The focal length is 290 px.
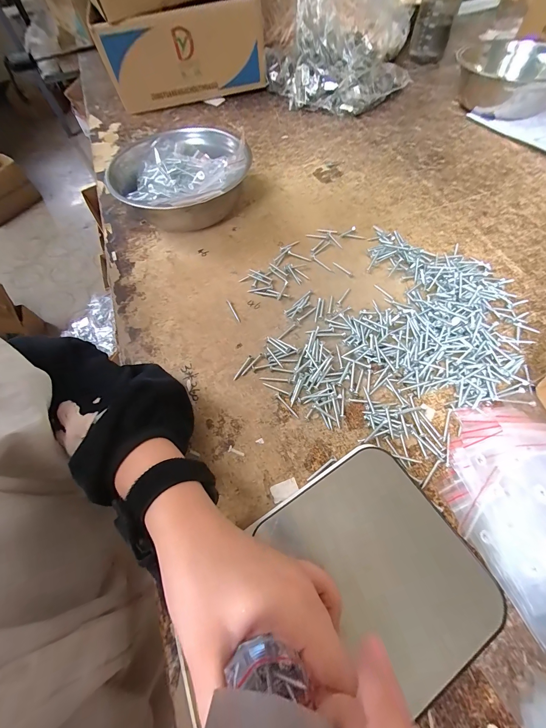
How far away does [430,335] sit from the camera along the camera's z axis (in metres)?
0.321

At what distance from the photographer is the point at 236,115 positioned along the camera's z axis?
0.600 meters

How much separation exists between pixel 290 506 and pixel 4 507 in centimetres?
21.4

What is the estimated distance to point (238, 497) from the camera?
0.264 metres

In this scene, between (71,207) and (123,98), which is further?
(71,207)

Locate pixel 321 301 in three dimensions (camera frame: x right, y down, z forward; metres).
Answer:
(0.061, -0.078, 0.363)

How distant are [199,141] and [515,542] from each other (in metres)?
0.629

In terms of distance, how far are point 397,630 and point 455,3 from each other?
1.119 metres

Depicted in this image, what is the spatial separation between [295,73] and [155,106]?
301 millimetres

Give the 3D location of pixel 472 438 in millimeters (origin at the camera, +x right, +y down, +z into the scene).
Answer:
(182, 68, 263)

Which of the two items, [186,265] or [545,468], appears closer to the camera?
[545,468]

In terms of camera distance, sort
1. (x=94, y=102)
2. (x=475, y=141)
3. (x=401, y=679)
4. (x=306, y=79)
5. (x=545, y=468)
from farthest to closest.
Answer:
(x=94, y=102), (x=306, y=79), (x=475, y=141), (x=545, y=468), (x=401, y=679)

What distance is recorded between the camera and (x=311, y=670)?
0.465ft

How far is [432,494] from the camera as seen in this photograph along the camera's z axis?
0.260 m

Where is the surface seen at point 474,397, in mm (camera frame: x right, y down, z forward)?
(205, 34, 293)

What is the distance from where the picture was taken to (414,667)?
0.603 ft

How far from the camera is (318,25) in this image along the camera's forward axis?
0.533 metres

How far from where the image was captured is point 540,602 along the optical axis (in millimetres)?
221

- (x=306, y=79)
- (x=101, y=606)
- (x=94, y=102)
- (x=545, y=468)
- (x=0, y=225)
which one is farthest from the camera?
(x=0, y=225)

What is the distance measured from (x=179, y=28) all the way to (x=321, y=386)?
0.725 meters

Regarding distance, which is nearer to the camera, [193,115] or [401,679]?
[401,679]

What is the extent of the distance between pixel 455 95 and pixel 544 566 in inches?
32.27

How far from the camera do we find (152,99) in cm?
59.6
